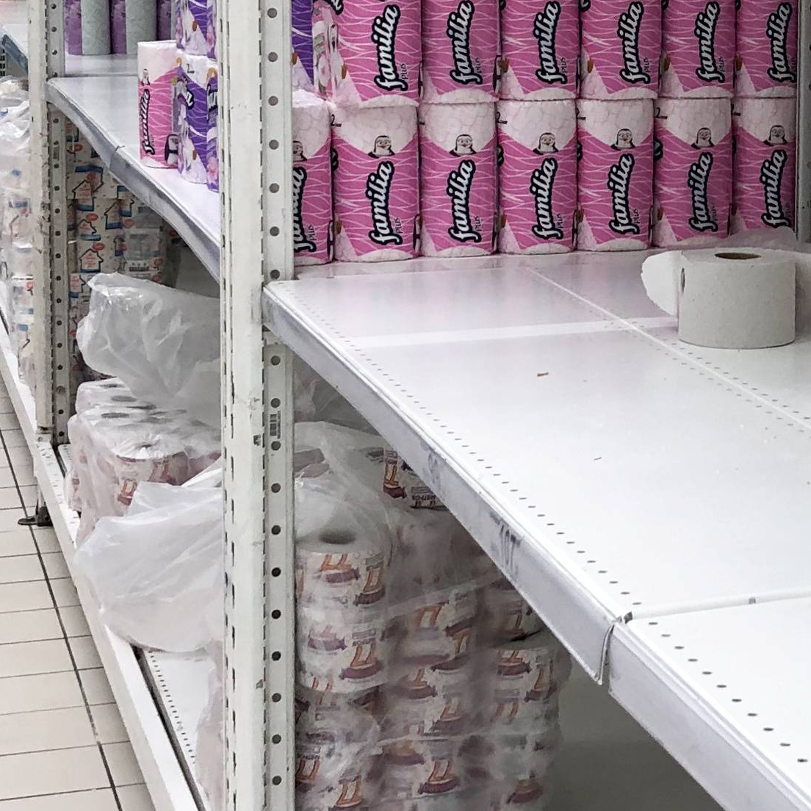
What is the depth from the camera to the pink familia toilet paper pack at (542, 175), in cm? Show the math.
Edges: (537, 99), (538, 252)
Physical span across the line of sight: about 19.2 cm
Span in pixels = sqrt((538 - 537)^2 + (252 - 99)^2) = 153 px
Focal length: about 1730 px
Depth = focal length * physical span / span in pixels = 1730 * 19.2 / 153 = 217.1 cm
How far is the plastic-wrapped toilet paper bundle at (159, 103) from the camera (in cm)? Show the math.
Edges: (156, 40), (156, 164)
Physical span across the line of sight: about 19.6 cm
Span in pixels = 164 - 40 = 124 px
Depth = focal length * physical span / span in pixels = 1730 * 19.6 / 124 = 273.5 cm
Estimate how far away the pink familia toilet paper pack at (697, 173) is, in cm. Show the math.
Edges: (693, 97), (690, 241)
Physical span across the line of sight: about 18.4 cm
Span in pixels = sqrt((693 - 690)^2 + (241 - 97)^2) = 144 px
Depth = focal length * physical span / span in pixels = 1730 * 18.4 / 144 = 221.1 cm
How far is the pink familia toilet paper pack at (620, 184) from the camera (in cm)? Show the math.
Edges: (615, 98), (615, 249)
Physical span across the line of sight: about 19.2 cm
Span in pixels = 249 - 98 = 151 px
Depth = focal length * physical span / span in pixels = 1730 * 19.2 / 151 = 220.0 cm
